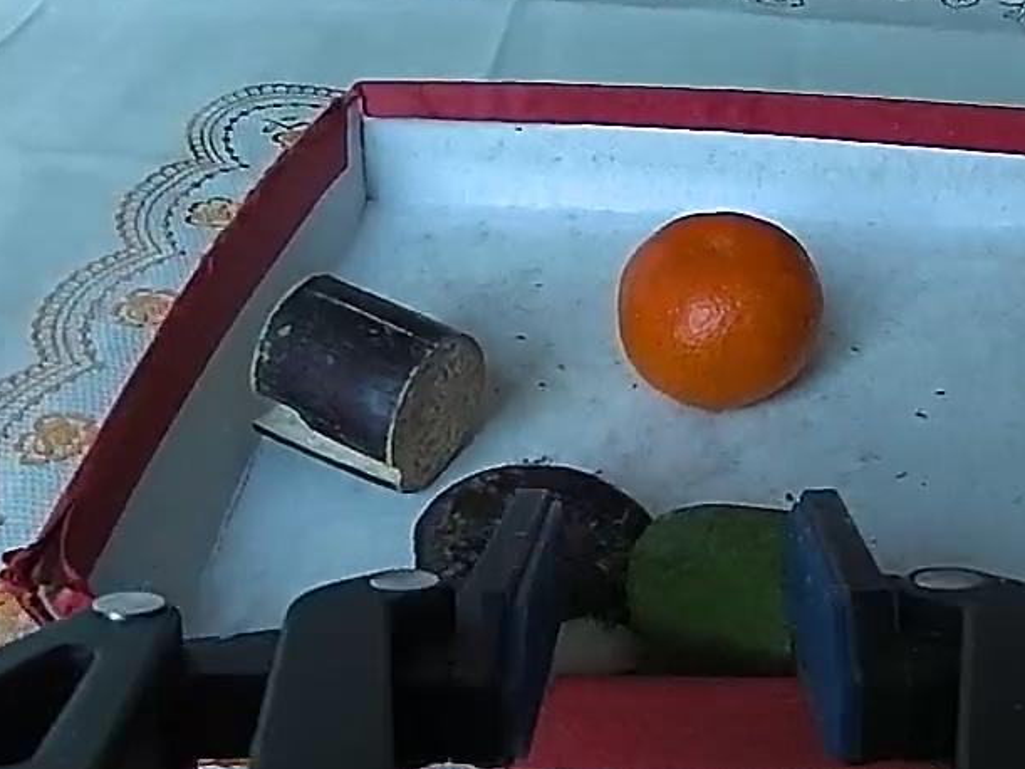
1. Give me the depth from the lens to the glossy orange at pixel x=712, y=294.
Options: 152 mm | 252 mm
252 mm
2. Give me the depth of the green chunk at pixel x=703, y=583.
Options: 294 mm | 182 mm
182 mm
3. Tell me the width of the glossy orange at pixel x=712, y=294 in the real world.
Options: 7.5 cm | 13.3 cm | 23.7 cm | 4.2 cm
4.2 cm
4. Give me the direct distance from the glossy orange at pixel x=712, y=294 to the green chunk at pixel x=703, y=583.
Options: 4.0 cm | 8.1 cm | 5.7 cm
8.1 cm
